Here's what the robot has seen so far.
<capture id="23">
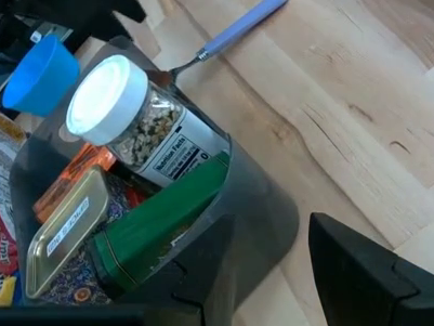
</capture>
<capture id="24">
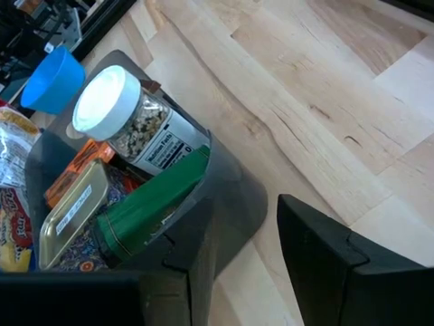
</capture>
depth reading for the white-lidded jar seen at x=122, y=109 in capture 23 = 17 cm
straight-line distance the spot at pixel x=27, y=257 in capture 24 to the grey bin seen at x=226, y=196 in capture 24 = 23 cm
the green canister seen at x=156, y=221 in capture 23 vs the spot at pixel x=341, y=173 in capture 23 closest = the green canister seen at x=156, y=221 in capture 23
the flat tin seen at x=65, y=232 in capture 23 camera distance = 19 cm
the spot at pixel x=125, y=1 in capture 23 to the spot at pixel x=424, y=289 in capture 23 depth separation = 29 cm
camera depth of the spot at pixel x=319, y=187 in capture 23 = 20 cm
